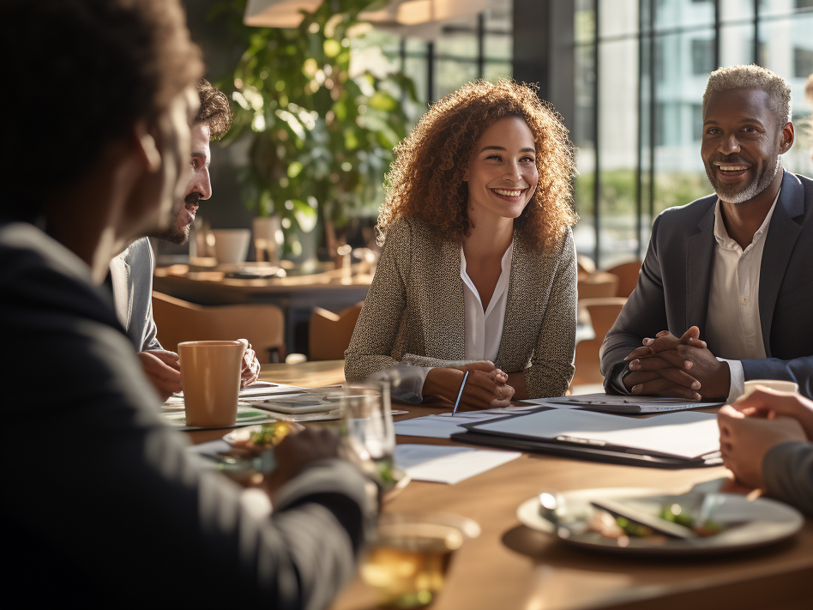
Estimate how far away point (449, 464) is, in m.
1.503
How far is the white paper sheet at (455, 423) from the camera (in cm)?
182.5
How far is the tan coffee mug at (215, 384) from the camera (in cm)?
173.6
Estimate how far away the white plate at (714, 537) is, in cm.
115.8
